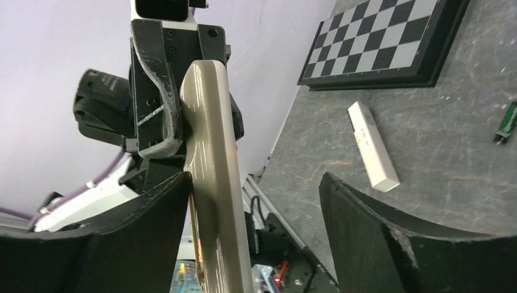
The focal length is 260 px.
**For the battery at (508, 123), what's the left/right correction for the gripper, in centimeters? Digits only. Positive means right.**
24.6

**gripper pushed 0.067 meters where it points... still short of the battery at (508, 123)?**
Yep.

